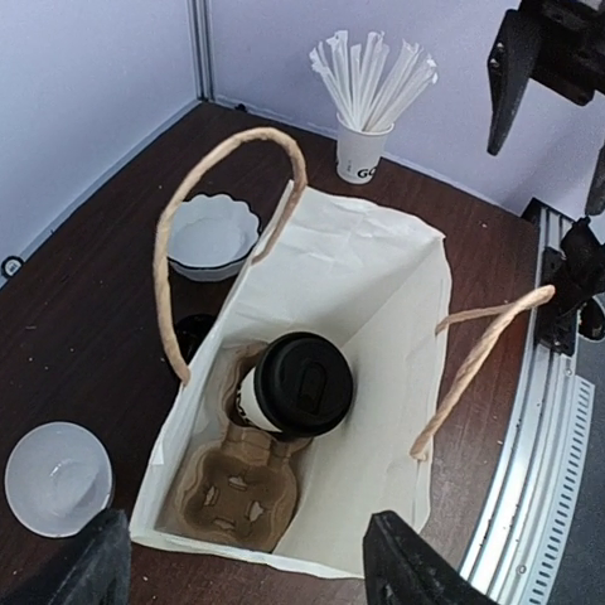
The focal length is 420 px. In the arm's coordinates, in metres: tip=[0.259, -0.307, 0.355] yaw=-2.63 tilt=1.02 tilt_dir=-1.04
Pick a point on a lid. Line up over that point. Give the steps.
Lid: pixel (303, 377)
Where the gripper would land: (256, 561)
Offset right in the picture ≈ 0.038 m
Offset up in the picture ≈ 0.139 m
Picture right, in the arm's axes = (cos(yaw), sin(yaw)) = (cos(-2.63), sin(-2.63)) = (-0.872, -0.490)
Picture up, in the arm's axes = (-sin(yaw), cos(yaw)) = (0.490, -0.872)
Move = offset right × picture right + offset up × picture up = 0.038 × (-0.872, -0.490) + 0.139 × (0.490, -0.872) = (0.035, -0.140) m
Goal = tip + move = (0.259, -0.307) + (0.035, -0.140) = (0.294, -0.447) m
Distance to move = √(0.035² + (-0.140)²) = 0.144 m
Lined up already (within 0.02 m)? 0.144 ≥ 0.02, so no
